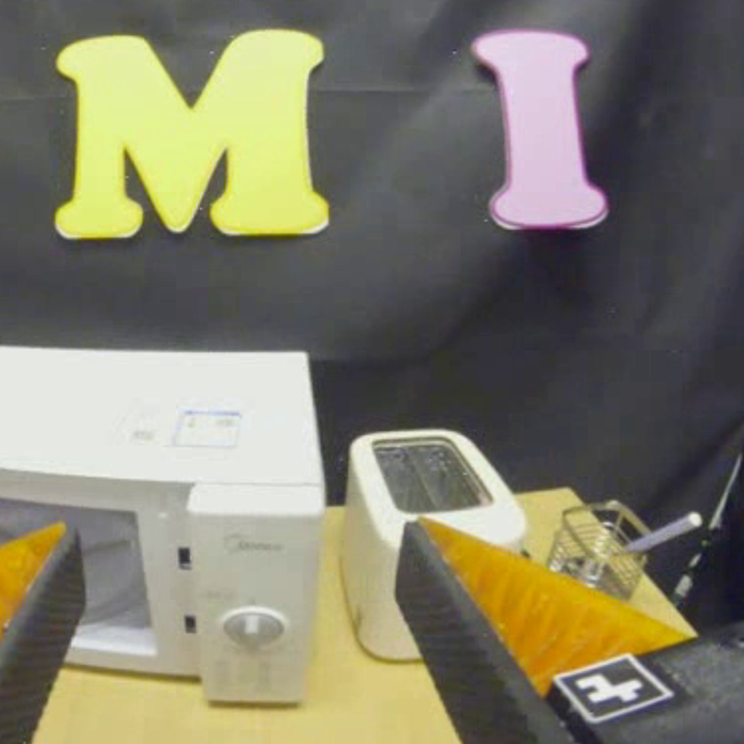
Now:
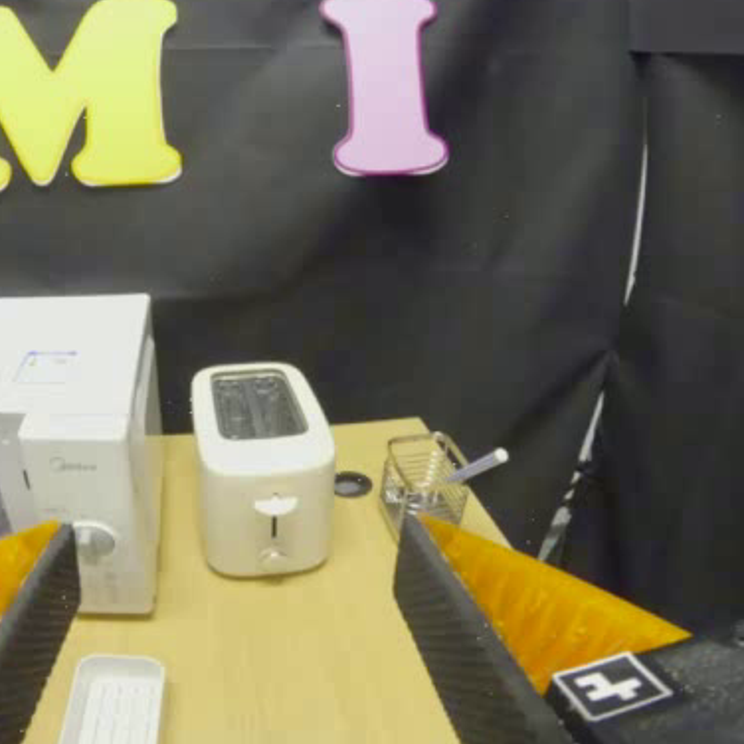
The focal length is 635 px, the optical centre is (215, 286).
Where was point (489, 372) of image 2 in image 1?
[640, 439]
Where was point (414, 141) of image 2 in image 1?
[573, 193]
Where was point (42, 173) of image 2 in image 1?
[177, 218]
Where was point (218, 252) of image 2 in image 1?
[369, 309]
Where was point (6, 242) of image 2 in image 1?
[138, 292]
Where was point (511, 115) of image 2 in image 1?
[662, 169]
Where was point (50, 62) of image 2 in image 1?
[188, 98]
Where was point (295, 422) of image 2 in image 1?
[475, 494]
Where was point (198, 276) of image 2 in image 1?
[349, 335]
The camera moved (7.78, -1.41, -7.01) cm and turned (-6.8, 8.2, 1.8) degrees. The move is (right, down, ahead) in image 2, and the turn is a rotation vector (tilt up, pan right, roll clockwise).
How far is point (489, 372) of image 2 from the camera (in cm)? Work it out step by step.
In image 1: (640, 439)
Lens distortion: too large to triangulate
Depth by eye ≈ 96.2 cm
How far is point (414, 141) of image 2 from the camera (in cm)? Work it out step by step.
In image 1: (573, 193)
Lens distortion: too large to triangulate
Depth by eye ≈ 85.9 cm
